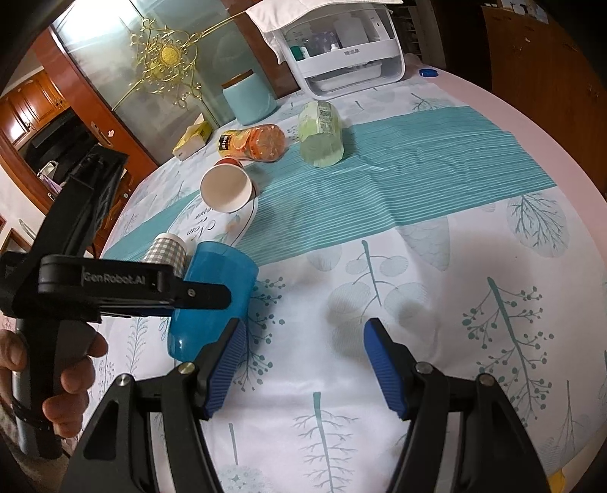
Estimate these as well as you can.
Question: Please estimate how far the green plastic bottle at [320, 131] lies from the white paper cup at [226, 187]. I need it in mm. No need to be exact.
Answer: 145 millimetres

